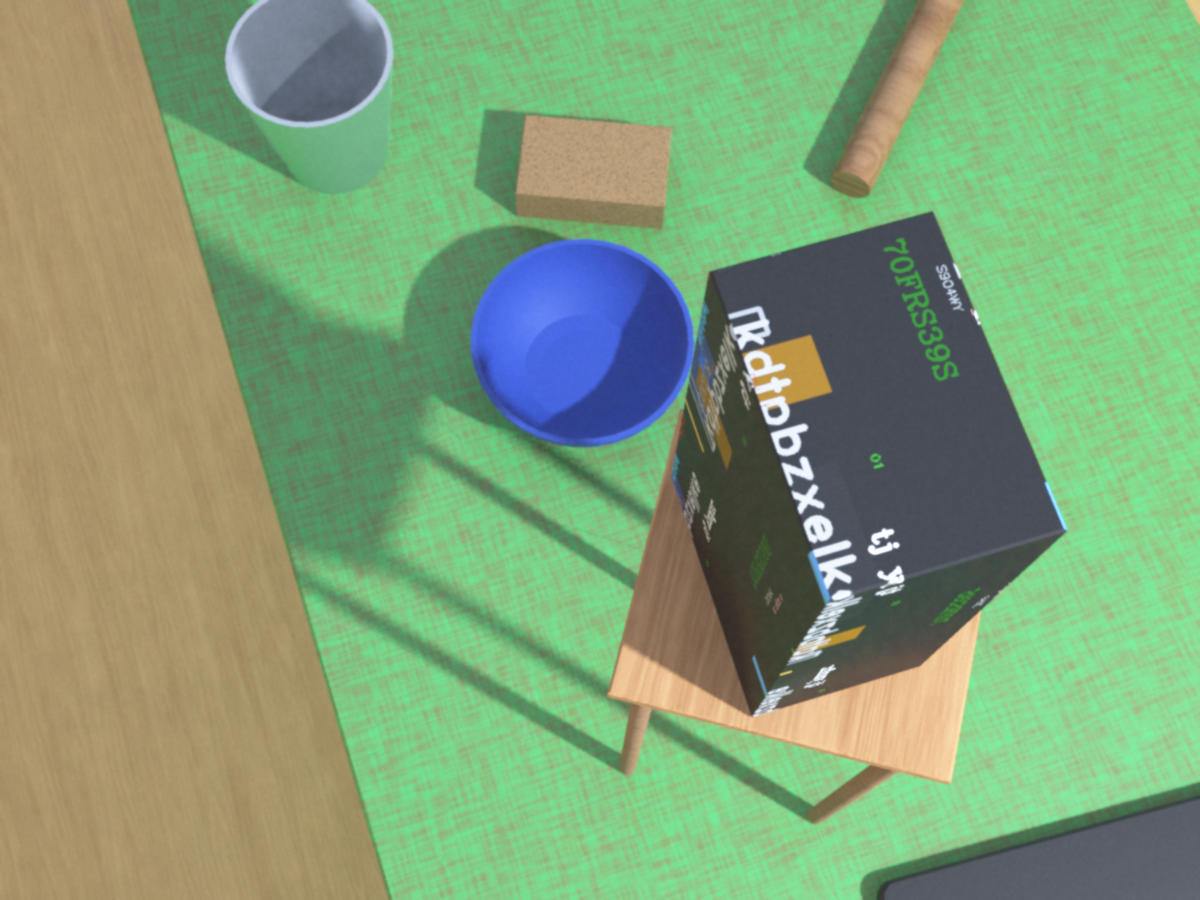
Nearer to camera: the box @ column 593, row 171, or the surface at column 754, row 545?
The surface at column 754, row 545 is the nearer one.

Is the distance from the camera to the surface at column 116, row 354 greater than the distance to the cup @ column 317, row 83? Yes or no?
Yes.

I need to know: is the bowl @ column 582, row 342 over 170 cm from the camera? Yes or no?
No.

